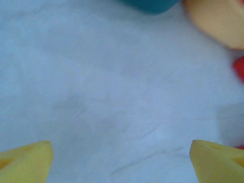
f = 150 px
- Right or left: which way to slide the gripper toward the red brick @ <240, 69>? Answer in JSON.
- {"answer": "right"}
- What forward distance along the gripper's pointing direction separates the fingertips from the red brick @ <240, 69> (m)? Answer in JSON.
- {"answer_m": 0.157}
